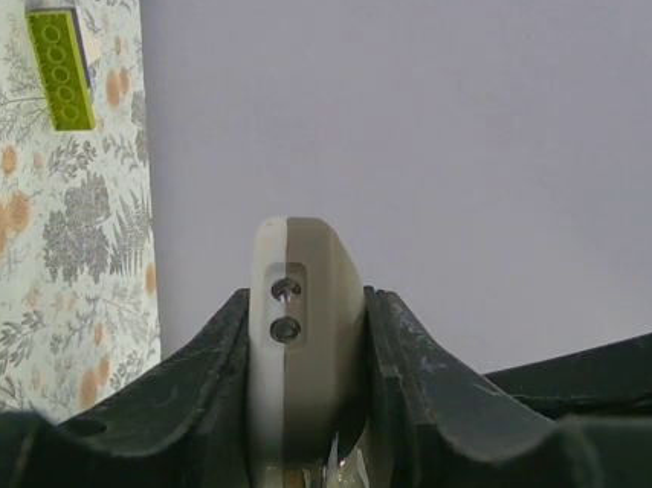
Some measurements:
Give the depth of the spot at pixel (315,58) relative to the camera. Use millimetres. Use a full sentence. In camera coordinates, the spot at pixel (315,58) has a depth of 802 millimetres.
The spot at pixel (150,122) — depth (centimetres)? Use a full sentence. The spot at pixel (150,122) lies at roughly 81.9 centimetres from the camera.
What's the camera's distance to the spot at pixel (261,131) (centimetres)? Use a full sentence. Looking through the camera, the spot at pixel (261,131) is about 81.9 centimetres away.
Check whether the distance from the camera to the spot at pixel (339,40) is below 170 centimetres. yes
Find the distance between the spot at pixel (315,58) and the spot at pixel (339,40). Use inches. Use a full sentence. The vector from the spot at pixel (315,58) to the spot at pixel (339,40) has a length of 1.5 inches.
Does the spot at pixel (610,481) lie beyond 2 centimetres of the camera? yes
